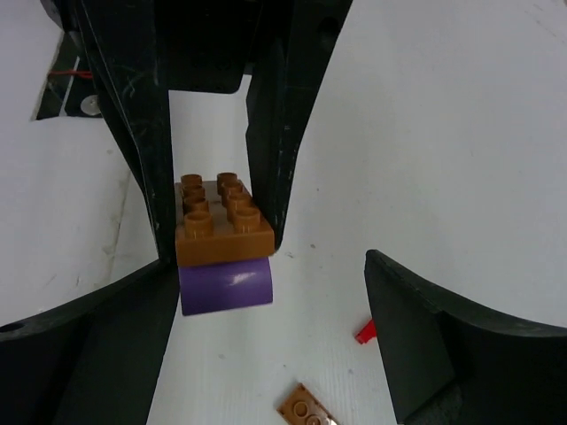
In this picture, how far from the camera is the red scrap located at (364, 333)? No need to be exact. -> About 336 mm.
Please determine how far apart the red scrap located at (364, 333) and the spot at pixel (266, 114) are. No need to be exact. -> About 271 mm.
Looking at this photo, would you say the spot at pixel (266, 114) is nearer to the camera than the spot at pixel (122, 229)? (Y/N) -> Y.
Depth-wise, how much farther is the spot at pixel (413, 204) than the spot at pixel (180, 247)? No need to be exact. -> About 302 mm.
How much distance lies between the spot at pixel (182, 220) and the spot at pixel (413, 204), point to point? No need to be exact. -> About 344 mm.
